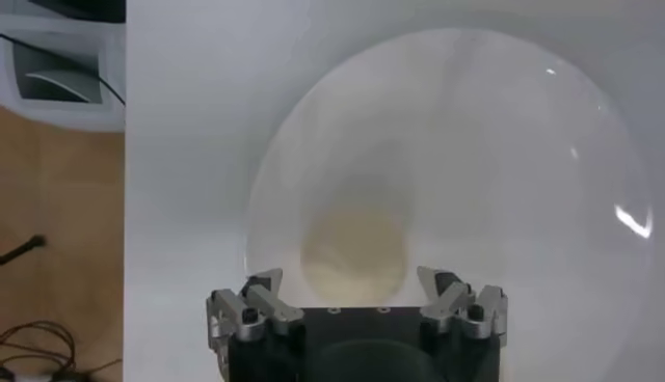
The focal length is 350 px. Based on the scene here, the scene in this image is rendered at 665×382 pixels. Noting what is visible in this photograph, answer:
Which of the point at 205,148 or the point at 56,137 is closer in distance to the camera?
the point at 205,148

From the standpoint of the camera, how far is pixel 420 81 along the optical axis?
10.17 inches

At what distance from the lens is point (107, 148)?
3.209 feet

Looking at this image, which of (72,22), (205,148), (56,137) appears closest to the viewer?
(205,148)

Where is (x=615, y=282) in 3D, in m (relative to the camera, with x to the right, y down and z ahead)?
(0.241, 0.076, 0.295)

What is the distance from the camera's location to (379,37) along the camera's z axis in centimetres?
26.4

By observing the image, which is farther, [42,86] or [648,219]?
[42,86]

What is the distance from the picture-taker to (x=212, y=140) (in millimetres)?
260

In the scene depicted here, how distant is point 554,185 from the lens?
28.1 centimetres

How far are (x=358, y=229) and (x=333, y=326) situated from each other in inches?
4.99

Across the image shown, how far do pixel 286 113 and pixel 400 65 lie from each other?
0.092 meters

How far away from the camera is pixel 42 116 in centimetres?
77.6

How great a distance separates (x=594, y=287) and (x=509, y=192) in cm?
11.6

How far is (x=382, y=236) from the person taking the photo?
0.272m

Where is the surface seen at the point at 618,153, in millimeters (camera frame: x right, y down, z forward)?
(235, -35, 284)

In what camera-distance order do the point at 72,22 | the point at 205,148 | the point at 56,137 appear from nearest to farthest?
the point at 205,148 → the point at 72,22 → the point at 56,137

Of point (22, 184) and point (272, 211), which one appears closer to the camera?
point (272, 211)

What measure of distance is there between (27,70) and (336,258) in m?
0.881

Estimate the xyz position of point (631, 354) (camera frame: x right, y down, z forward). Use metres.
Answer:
(0.260, 0.141, 0.302)

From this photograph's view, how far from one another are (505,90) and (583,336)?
222 millimetres

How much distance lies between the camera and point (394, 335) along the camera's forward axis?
14.2 cm

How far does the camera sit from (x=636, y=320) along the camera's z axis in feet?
0.985

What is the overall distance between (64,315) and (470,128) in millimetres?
1239
